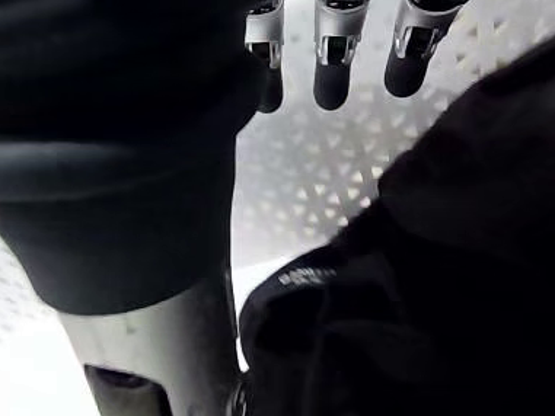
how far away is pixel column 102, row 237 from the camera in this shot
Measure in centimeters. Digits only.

5.4

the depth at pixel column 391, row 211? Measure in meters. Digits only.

0.219

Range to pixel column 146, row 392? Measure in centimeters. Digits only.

6.7

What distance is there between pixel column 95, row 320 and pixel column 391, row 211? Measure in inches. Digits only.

7.0

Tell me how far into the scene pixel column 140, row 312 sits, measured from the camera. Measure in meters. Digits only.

0.060

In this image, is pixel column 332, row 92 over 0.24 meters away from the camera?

No

